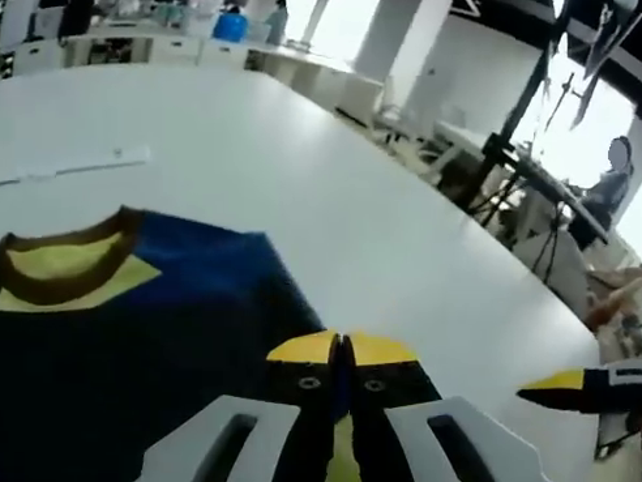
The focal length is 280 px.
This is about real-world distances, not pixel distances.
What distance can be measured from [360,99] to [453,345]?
3062mm

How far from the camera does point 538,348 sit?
0.739 ft

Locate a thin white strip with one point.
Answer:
(48, 170)

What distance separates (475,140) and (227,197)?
6.652ft

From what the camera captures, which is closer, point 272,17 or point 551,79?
point 551,79

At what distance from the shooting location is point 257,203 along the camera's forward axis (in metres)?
0.263

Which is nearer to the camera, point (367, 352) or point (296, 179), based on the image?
point (367, 352)

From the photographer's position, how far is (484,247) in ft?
1.199

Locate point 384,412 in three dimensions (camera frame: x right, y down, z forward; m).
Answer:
(0.016, 0.048, 0.065)

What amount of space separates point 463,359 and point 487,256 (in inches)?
8.25

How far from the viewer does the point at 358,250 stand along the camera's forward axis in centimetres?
26.1

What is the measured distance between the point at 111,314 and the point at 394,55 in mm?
3960

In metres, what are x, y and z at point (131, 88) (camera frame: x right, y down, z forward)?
(-0.380, -0.283, 0.384)

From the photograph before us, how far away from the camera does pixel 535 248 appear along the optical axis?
127.8 centimetres

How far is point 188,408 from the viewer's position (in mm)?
112

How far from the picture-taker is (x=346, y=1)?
374.1 cm

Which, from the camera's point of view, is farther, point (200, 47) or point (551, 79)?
point (200, 47)

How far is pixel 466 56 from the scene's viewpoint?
3.070 metres
